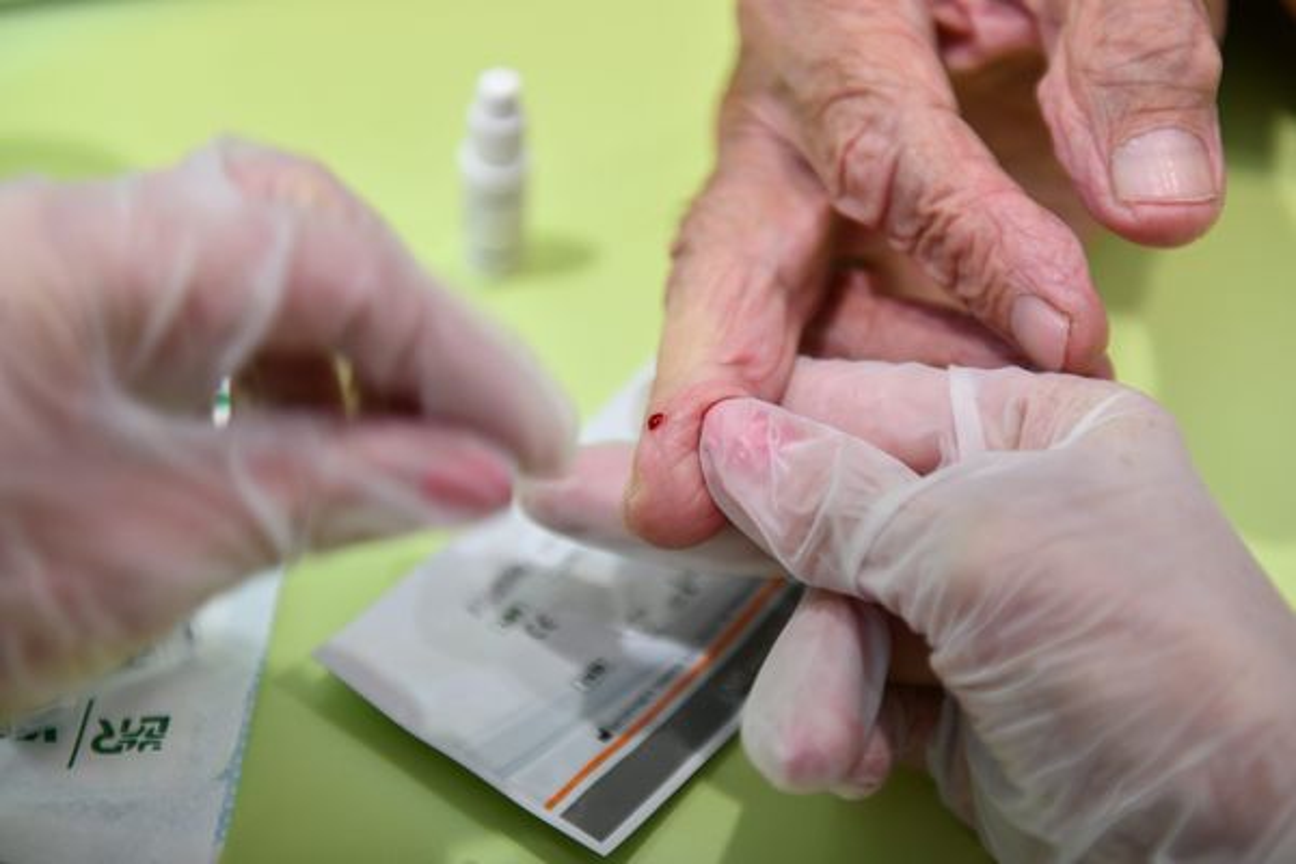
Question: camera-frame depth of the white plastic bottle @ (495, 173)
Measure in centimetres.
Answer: That's 47.9 cm.

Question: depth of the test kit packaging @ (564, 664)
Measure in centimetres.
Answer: That's 41.2 cm.

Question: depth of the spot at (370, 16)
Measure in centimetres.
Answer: That's 57.9 cm.

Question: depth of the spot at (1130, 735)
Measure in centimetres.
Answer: That's 33.6 cm.

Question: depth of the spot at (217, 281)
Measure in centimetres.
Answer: That's 30.4 cm.

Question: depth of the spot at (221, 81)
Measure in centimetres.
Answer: That's 55.1 cm.

